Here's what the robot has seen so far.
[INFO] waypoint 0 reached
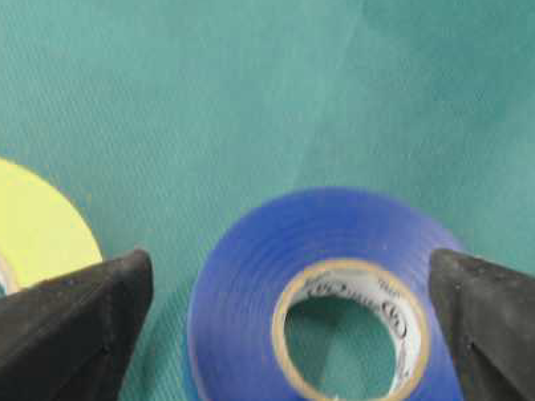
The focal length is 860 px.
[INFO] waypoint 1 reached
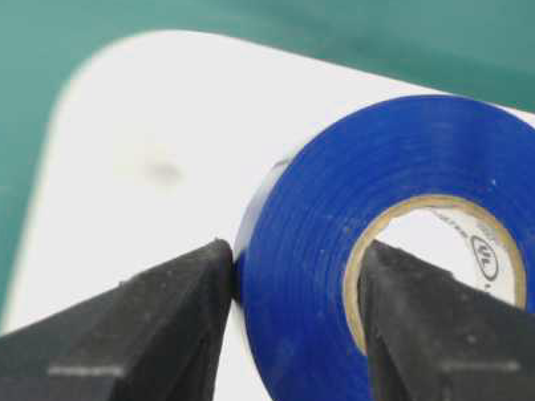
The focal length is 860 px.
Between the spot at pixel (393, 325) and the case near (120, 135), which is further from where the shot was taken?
the case near (120, 135)

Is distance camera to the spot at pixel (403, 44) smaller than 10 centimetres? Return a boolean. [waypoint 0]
false

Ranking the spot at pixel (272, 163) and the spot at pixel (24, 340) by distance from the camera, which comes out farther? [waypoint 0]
the spot at pixel (272, 163)

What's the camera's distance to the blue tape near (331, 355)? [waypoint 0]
about 21.2 centimetres

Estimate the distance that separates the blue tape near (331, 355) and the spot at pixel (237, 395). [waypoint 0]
about 3.5 centimetres

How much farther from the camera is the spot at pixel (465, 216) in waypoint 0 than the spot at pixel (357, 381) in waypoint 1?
8.4 centimetres

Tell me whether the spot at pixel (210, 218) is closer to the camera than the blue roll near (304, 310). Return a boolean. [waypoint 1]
false

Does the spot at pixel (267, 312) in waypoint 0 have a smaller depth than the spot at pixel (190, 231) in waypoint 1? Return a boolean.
true

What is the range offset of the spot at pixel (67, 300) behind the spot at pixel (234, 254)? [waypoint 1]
about 6.0 centimetres

